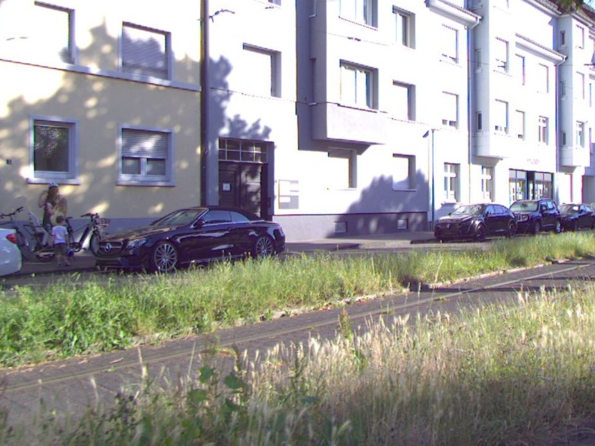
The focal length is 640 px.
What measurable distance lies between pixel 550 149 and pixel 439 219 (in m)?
18.6

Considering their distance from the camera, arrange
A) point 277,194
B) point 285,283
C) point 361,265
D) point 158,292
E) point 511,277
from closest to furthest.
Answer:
point 158,292 < point 285,283 < point 361,265 < point 511,277 < point 277,194

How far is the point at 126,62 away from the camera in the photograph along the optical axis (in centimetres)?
1832

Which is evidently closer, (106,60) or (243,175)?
(106,60)

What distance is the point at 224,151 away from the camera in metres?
24.1

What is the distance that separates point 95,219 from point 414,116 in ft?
54.8

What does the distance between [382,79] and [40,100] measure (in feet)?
43.8

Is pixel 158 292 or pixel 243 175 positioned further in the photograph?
pixel 243 175

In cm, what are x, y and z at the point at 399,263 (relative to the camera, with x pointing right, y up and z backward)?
(180, -68, -1115)

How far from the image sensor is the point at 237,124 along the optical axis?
20.9m

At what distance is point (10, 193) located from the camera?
16.0 meters

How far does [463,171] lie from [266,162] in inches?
524

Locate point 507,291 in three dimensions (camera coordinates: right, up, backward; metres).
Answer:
(3.49, -1.09, -10.44)

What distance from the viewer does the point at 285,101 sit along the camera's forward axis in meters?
22.4

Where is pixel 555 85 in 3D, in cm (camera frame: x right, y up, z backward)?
(1668, 856, -3991)

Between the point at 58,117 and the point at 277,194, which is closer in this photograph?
the point at 58,117

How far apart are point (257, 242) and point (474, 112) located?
20482 millimetres

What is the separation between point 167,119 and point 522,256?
10.8 m

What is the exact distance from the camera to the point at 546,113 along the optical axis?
39318mm

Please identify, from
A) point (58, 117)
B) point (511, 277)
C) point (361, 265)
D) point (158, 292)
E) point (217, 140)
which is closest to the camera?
point (158, 292)

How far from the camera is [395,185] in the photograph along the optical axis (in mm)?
27584

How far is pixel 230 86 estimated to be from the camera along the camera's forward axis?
2061cm

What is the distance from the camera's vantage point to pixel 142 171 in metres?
18.8
